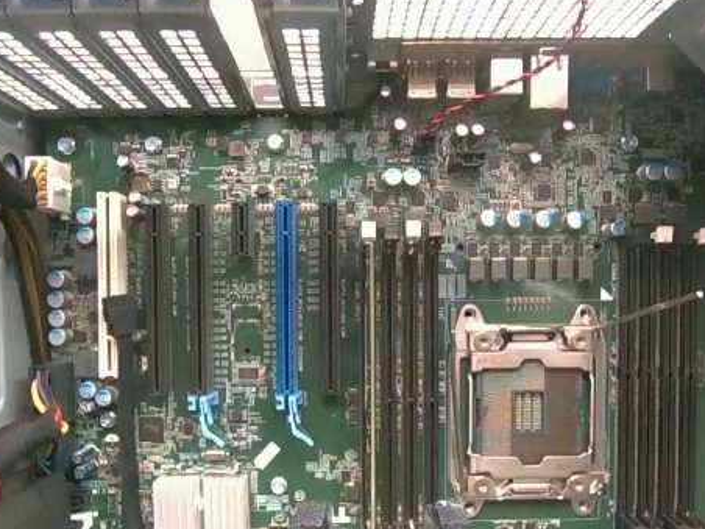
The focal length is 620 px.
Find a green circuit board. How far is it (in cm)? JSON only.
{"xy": [214, 163], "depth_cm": 29.4}
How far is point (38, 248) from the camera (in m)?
0.280
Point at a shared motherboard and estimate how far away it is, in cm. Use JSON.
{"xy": [376, 297], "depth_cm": 29.3}
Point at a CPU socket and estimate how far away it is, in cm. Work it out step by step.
Position in the image: (529, 383)
Edge pixels: (528, 326), (528, 498)
Size in the image = 498 − 326 = 172 px
Real size ≈ 8.2 cm
Depth = focal length × real size / size in the image = 620 × 8.2 / 172 = 29.6 cm
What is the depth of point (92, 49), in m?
0.212
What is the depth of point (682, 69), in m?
0.277
